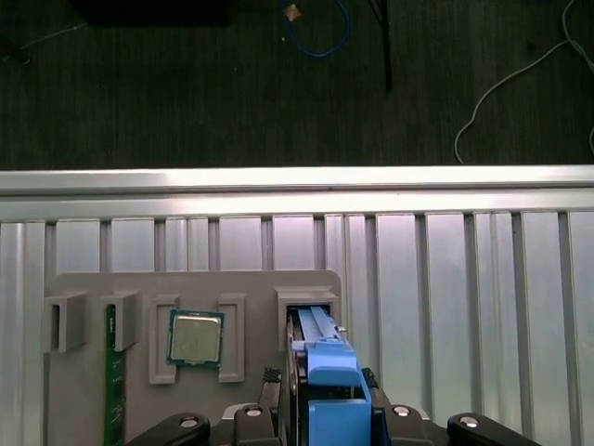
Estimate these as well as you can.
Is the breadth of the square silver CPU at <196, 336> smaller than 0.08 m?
Yes
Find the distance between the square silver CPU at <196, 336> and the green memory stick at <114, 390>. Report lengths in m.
Best guess: 0.062 m.
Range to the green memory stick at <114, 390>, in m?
It's roughly 0.237 m from the lens.
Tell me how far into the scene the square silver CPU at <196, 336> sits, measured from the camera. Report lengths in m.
I'd estimate 0.246 m.
